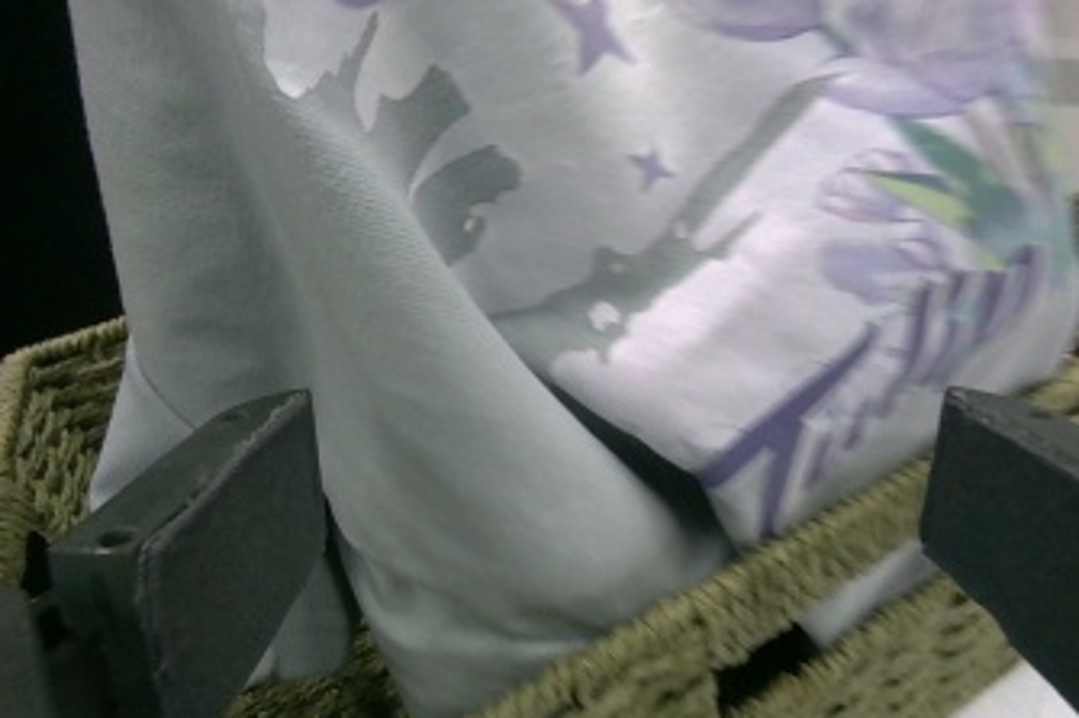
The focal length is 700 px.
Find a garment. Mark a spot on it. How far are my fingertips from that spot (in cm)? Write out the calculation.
Where the fingertips would meet: pixel (617, 417), depth ~ 11.2 cm
Garment: pixel (626, 239), depth ~ 11.3 cm
Forward = object depth - fingertip depth = 11.3 - 11.2 = 0.1 cm
Right of the fingertips ~ 0.1 cm
Down from the fingertips ~ -2.9 cm
Straight-line distance = sqrt(forward**2 + right**2 + down**2) = sqrt(0.1**2 + 0.1**2 + (-2.9)**2) = 2.9 cm
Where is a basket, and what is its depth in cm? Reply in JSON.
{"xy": [636, 700], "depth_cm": 12.9}
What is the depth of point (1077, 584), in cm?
7.1
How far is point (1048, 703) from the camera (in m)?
0.217
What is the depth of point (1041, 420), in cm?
8.3
